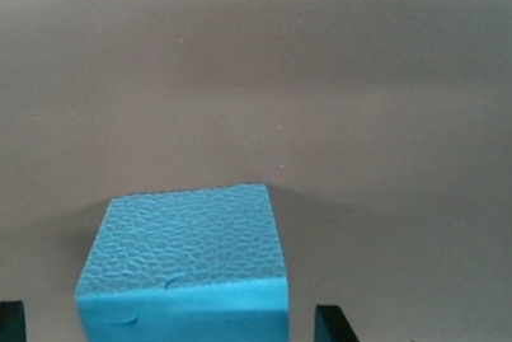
Operator: Can you tell me the distance from the gripper's fingers to the blue block at [182, 290]? Measure in m.
Robot: About 0.036 metres.
